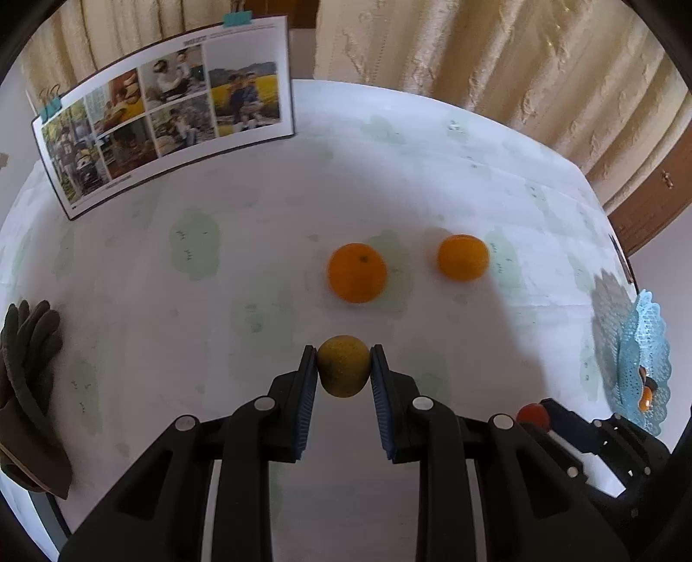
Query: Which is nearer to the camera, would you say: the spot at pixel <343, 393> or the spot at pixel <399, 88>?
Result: The spot at pixel <343, 393>.
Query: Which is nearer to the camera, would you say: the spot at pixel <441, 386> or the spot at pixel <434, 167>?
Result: The spot at pixel <441, 386>.
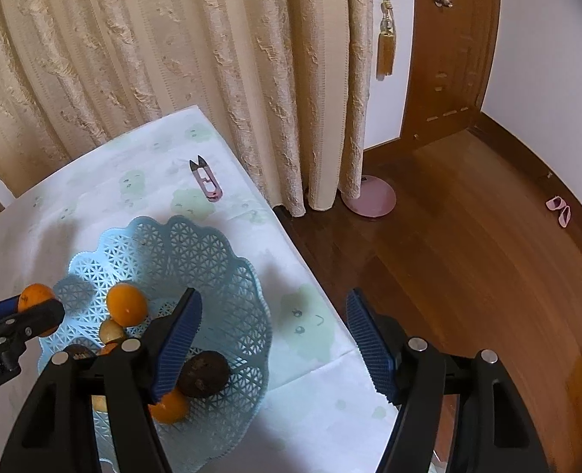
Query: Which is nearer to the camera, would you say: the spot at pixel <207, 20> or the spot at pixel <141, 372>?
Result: The spot at pixel <141, 372>.
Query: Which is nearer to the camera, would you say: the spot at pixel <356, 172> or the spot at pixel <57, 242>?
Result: The spot at pixel <57, 242>.
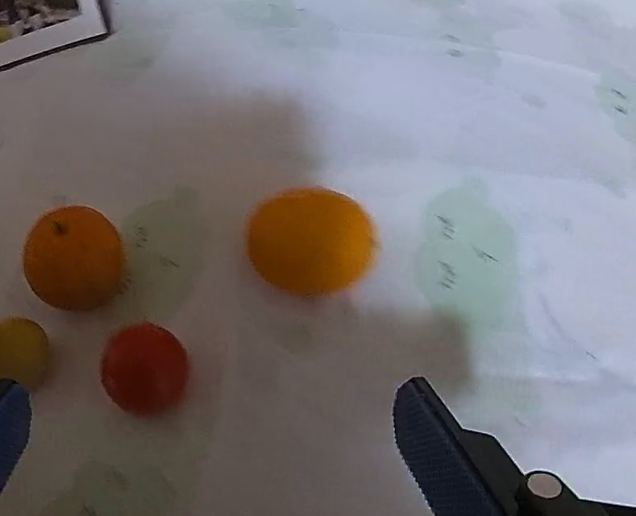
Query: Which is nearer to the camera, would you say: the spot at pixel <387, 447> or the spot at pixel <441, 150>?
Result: The spot at pixel <387, 447>.
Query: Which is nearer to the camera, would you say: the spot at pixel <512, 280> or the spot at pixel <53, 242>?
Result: The spot at pixel <53, 242>.
